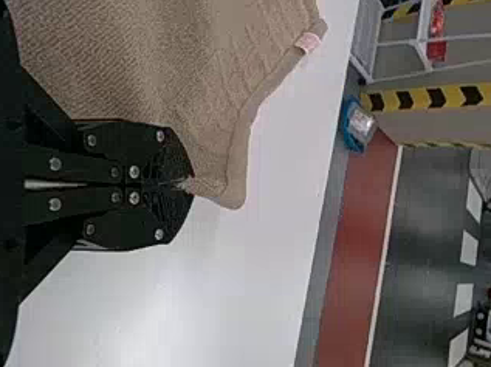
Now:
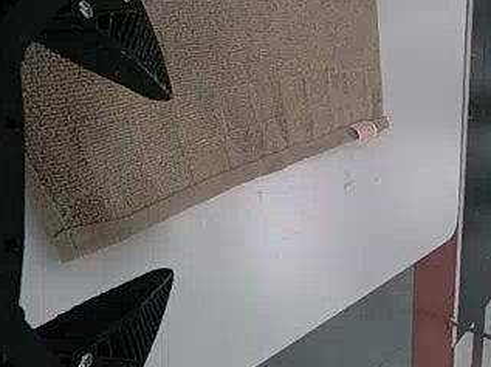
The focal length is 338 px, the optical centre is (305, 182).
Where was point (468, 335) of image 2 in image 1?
out of view
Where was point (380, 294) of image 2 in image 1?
out of view
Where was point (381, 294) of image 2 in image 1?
out of view
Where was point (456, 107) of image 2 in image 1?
[288, 331]
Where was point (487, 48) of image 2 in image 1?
[410, 200]
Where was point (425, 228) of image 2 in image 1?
out of view
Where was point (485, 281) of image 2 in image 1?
out of view
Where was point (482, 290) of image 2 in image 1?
out of view
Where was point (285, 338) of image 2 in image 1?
out of view
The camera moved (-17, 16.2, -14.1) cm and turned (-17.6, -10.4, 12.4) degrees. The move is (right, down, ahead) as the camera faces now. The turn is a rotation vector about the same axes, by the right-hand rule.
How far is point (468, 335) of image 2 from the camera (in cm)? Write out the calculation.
Match in image 1: out of view, so can't triangulate
Estimated depth: about 348.1 cm
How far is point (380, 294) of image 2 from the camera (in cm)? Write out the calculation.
Match in image 1: out of view, so can't triangulate
Estimated depth: about 202.2 cm
